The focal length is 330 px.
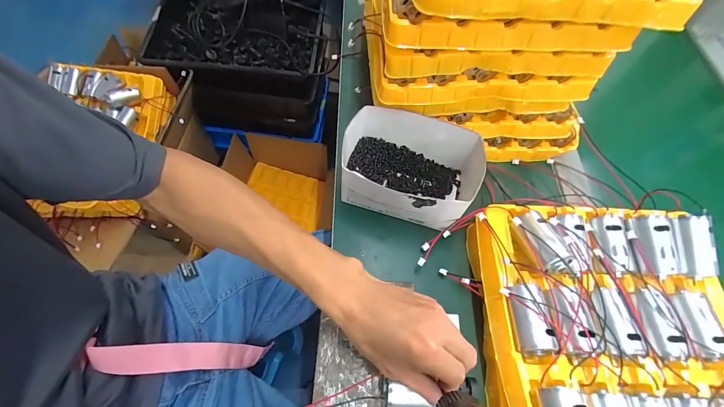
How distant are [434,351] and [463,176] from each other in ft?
0.85

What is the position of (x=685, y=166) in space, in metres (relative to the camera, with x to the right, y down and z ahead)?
(0.636, -0.073, 0.643)

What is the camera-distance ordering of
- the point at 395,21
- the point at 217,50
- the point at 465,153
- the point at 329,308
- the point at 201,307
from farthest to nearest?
the point at 217,50 → the point at 201,307 → the point at 465,153 → the point at 395,21 → the point at 329,308

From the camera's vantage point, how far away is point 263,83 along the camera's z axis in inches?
31.54

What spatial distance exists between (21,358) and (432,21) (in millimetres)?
448

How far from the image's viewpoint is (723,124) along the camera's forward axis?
0.57 meters

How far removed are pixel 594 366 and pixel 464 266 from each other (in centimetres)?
15.3

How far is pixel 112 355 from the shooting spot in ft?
1.15

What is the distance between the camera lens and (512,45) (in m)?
0.31

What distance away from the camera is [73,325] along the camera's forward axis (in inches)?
12.93

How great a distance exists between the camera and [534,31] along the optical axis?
29.6 cm

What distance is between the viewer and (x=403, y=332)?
0.773 feet

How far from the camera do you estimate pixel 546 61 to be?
328 mm

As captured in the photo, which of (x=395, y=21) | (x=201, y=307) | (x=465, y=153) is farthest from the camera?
(x=201, y=307)

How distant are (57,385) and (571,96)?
1.988ft

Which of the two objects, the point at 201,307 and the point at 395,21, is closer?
the point at 395,21

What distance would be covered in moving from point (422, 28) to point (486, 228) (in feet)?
0.68

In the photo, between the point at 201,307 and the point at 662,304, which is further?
the point at 201,307

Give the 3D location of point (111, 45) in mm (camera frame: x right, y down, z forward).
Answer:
(-863, -543, 1124)

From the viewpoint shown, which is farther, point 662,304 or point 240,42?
point 240,42

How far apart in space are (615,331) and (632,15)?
0.27 meters

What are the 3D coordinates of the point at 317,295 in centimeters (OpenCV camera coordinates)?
(-3.7, 7.6, 27.2)

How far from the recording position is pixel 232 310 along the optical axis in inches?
18.32
